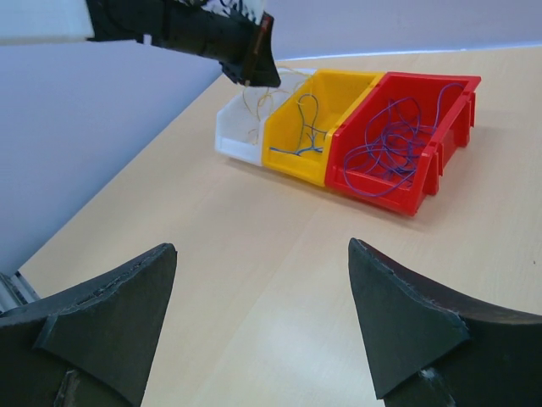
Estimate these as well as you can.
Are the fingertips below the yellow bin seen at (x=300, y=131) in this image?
Yes.
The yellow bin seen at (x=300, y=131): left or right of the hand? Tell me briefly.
right
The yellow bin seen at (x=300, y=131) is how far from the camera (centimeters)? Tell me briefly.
53.2 centimeters, roughly.
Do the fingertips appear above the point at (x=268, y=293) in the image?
Yes.
